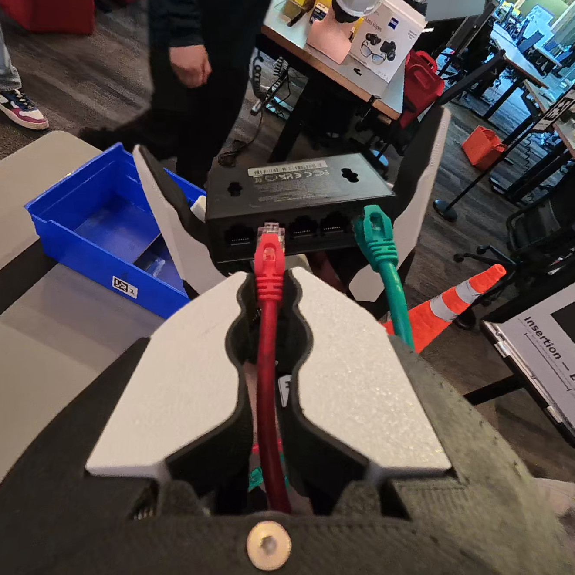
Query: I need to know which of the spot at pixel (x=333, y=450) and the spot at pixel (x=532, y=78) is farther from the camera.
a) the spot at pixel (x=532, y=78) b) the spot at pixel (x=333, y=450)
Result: a
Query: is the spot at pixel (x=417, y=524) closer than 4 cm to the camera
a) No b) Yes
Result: a
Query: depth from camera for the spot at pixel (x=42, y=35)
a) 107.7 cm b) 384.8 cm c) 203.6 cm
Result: c
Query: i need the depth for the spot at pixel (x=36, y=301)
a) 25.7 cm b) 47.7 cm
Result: b
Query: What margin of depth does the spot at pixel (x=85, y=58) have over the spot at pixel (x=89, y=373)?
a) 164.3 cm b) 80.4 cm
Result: a
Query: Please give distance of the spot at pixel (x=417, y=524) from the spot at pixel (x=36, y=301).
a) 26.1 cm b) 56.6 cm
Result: b
